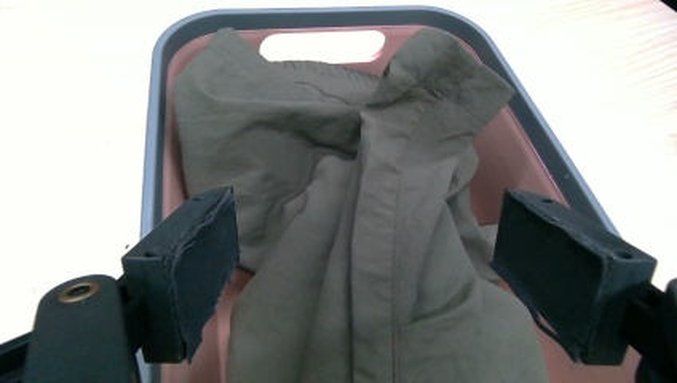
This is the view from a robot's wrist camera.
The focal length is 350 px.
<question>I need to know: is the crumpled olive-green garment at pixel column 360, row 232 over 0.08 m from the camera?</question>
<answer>yes</answer>
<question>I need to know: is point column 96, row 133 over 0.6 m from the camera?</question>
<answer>no</answer>
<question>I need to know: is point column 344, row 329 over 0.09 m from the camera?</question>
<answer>yes</answer>
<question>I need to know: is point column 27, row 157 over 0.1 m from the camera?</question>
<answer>yes</answer>
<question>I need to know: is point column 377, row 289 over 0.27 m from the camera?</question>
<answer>no</answer>
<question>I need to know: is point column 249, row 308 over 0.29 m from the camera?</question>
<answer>no</answer>
